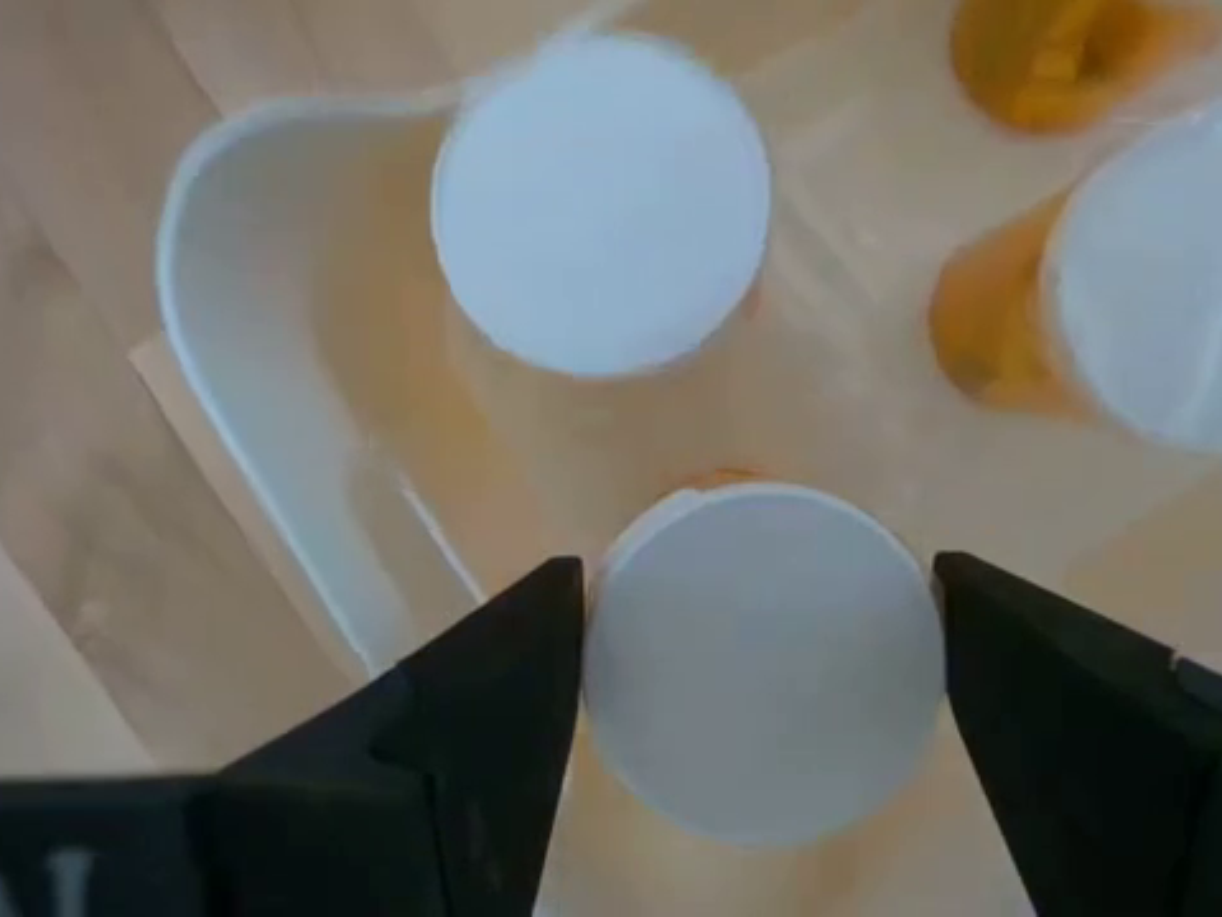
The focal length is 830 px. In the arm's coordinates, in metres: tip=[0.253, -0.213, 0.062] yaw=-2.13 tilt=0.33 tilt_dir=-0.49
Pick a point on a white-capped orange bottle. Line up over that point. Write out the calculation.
White-capped orange bottle: at (757, 655)
Going straight down, the gripper lands at: (771, 595)
Gap right in the picture ≈ -0.003 m
Gap up in the picture ≈ -0.004 m
Picture right, in the arm's axes = (cos(yaw), sin(yaw)) = (cos(-2.13), sin(-2.13)) = (-0.531, -0.848)
Picture up, in the arm's axes = (-sin(yaw), cos(yaw)) = (0.848, -0.531)
Move = gap right × picture right + gap up × picture up = -0.003 × (-0.531, -0.848) + (-0.004) × (0.848, -0.531) = (-0.002, 0.005) m
New position = tip + move = (0.253, -0.213) + (-0.002, 0.005) = (0.251, -0.208) m
Distance to move = √((-0.002)² + 0.005²) = 0.005 m
Lined up before moving (within 0.02 m)? 0.005 < 0.02, so yes
